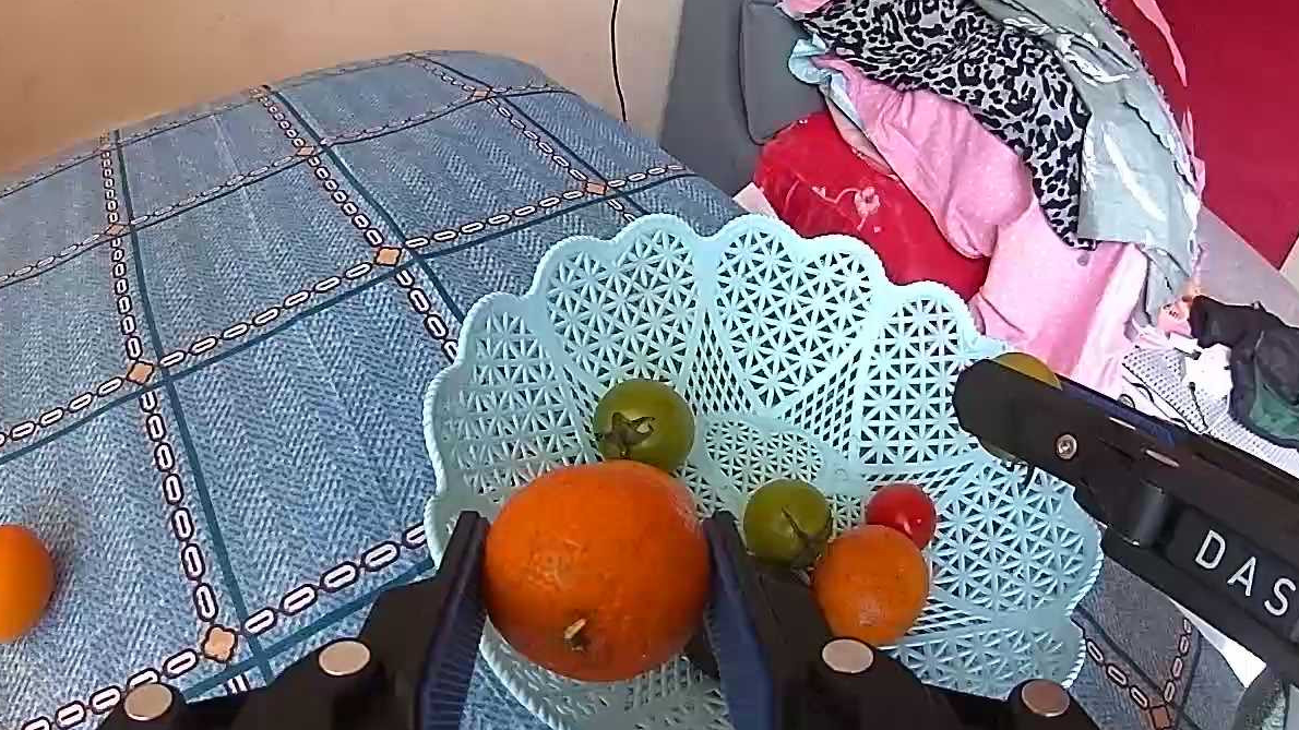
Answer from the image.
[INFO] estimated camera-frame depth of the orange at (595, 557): 0.097 m
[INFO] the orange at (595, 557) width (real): 0.036 m
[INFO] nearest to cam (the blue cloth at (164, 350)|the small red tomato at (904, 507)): the small red tomato
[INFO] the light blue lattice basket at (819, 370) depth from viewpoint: 0.259 m
